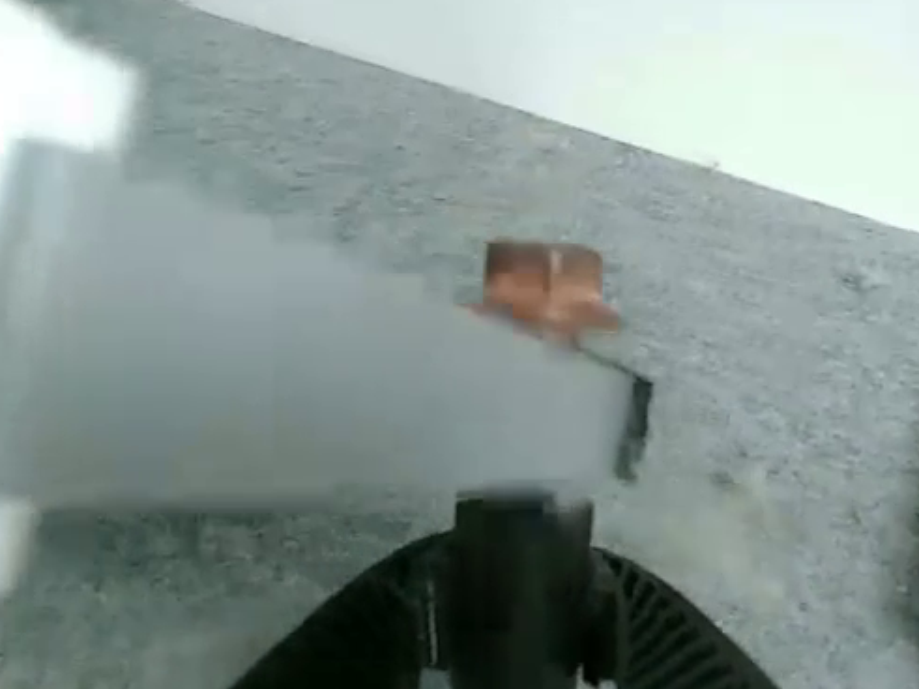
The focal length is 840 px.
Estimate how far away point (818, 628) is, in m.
0.247
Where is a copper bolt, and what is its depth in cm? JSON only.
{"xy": [543, 283], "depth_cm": 9.6}
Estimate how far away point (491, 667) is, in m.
0.113
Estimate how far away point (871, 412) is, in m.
0.332
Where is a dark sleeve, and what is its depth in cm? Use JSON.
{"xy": [515, 562], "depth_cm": 11.0}
